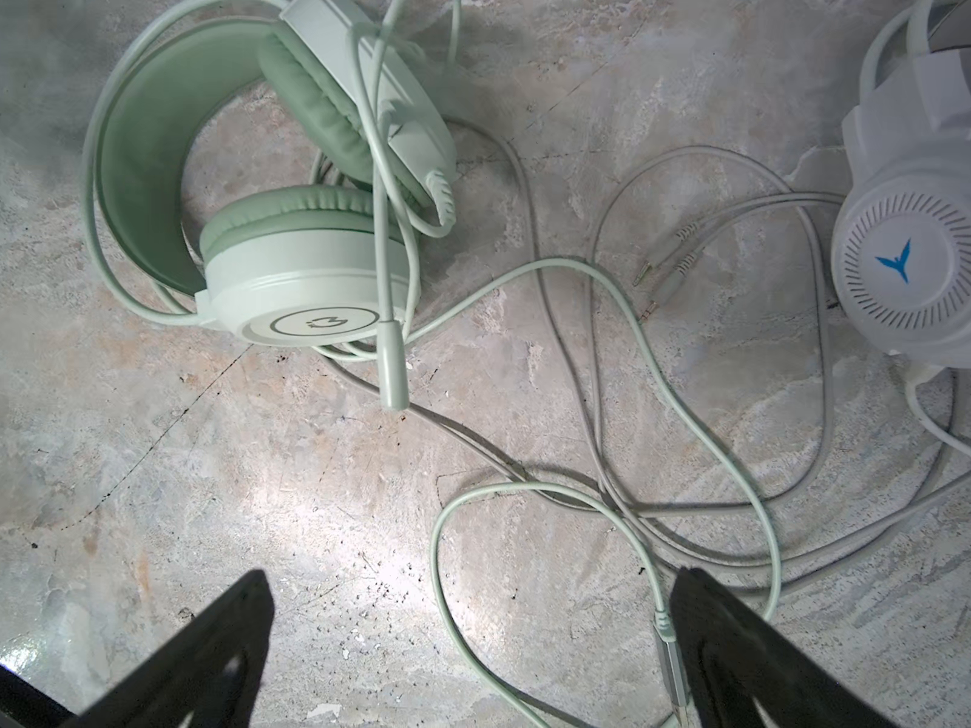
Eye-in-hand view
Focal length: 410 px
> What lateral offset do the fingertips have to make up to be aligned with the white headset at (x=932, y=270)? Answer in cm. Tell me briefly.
Probably 19.6cm right.
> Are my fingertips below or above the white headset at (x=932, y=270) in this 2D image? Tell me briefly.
The fingertips appear below the white headset at (x=932, y=270) in the 2D image.
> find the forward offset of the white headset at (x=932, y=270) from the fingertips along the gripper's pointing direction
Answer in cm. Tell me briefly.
Around 10.6cm forward.
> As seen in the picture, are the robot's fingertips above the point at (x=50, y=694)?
Yes.
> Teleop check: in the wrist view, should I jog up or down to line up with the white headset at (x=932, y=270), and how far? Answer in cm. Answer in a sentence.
Offset is 4.1cm up.
